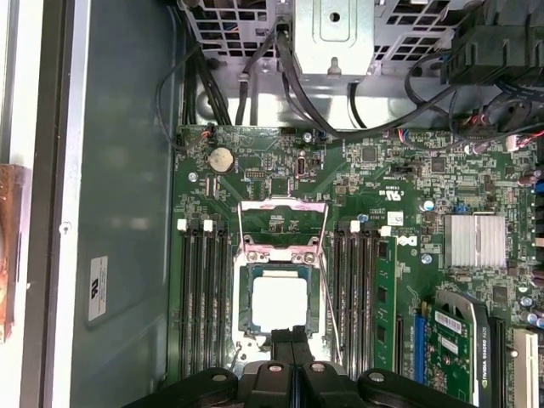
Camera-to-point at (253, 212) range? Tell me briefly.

27.9 centimetres.

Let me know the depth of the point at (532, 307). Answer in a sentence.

The camera is 27.3 centimetres from the point at (532, 307).

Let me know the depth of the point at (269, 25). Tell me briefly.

Looks like 24.4 centimetres.

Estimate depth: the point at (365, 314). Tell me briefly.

Roughly 27.2 centimetres from the viewpoint.

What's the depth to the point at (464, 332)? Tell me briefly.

Maybe 21.0 centimetres.

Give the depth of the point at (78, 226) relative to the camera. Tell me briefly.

Looks like 13.1 centimetres.

